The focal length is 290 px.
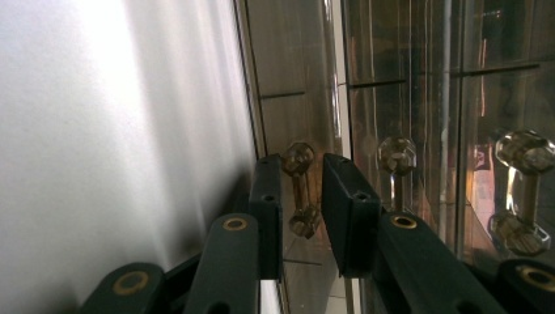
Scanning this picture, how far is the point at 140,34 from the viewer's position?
0.207 ft

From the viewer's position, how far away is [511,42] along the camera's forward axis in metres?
0.079

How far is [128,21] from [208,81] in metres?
0.029

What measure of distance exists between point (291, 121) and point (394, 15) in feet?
0.144

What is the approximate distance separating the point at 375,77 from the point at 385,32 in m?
0.014

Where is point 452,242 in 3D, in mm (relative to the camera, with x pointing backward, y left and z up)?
(-85, -52, -26)

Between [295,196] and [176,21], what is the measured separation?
0.204 ft

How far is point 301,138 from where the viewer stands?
0.309ft

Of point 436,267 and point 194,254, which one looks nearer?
point 436,267

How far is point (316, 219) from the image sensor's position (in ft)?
0.313

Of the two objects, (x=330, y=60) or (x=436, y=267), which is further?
(x=330, y=60)

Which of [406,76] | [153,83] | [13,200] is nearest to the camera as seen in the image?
[13,200]

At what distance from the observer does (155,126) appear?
67 mm

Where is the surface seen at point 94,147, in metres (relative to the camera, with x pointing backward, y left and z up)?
(-0.053, 0.034, 0.002)

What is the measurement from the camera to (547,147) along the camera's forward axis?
74 millimetres

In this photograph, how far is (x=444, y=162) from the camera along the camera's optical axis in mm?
91

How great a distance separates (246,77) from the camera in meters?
0.107

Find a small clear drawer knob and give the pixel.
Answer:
(297, 160)
